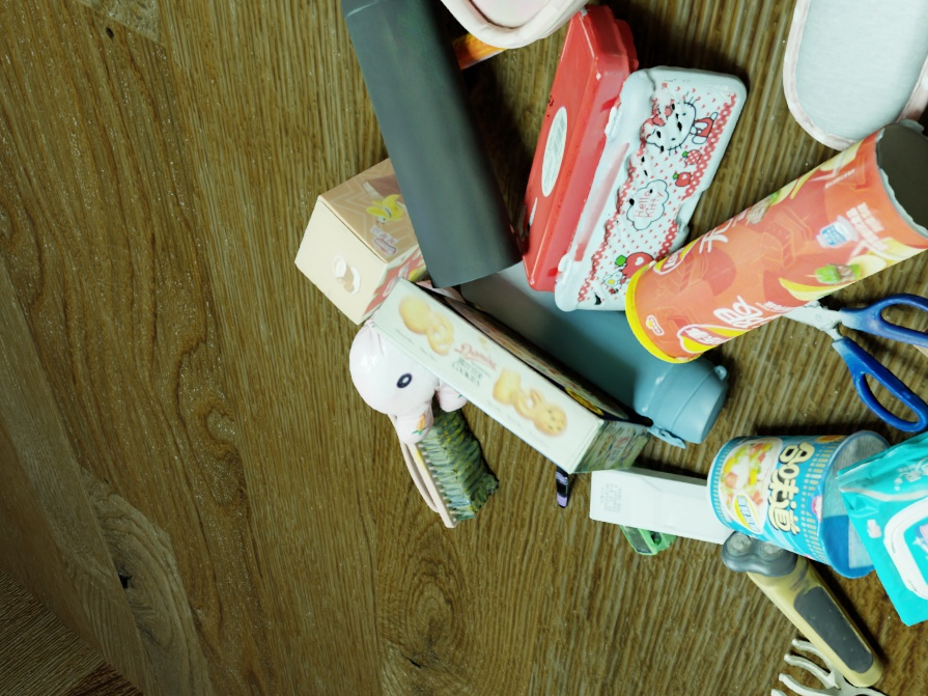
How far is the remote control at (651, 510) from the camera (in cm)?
77.9
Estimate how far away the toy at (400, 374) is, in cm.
83.4
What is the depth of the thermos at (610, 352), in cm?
71.9
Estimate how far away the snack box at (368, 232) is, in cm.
78.5
